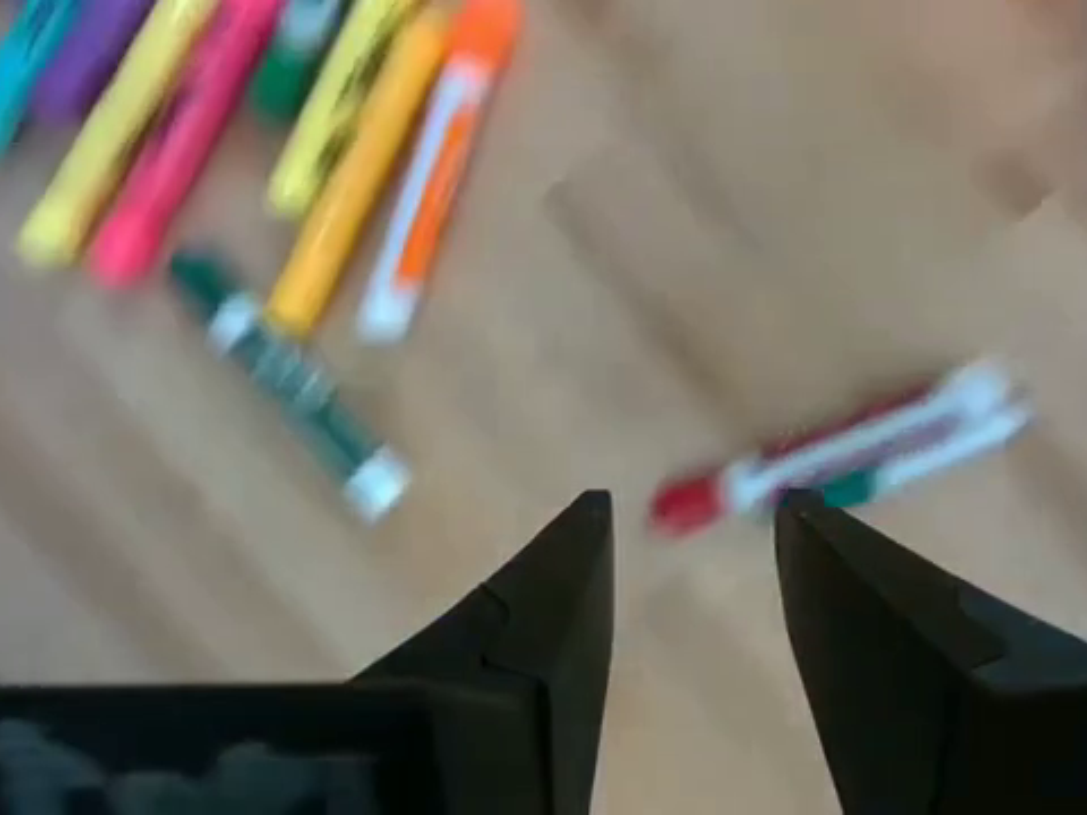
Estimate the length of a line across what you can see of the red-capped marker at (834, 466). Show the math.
Actual size: about 13.1 cm
Edges: (664, 533), (1018, 394)
Apparent size = sqrt((1018 - 664)^2 + (533 - 394)^2) = 380 px
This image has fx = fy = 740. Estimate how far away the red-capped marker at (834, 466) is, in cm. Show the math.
Depth = focal length * actual size / apparent size = 740 * 13.1 / 380 = 25.5 cm
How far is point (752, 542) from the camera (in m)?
0.264
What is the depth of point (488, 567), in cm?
27.7
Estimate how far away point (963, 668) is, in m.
0.061
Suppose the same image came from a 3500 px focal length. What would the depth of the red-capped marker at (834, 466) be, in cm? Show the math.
Depth = focal length * actual size / apparent size = 3500 * 13.1 / 380 = 120.7 cm
